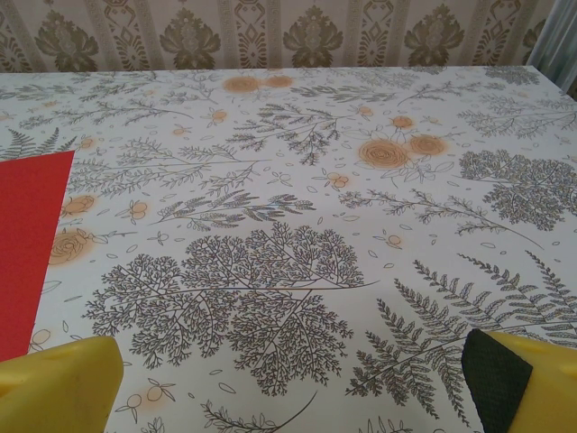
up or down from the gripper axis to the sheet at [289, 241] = down
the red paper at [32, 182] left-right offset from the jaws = 7.8 inches left
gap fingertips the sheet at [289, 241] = 5.3 inches
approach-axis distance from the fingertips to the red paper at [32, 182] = 7.3 inches
